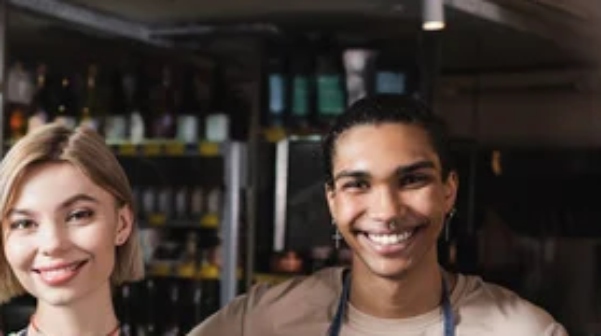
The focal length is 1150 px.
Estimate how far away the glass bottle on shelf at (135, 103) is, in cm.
534.8
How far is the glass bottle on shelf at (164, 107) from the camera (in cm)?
523.8
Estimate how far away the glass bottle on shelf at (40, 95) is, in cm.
527.7
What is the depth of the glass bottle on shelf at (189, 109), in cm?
514.1
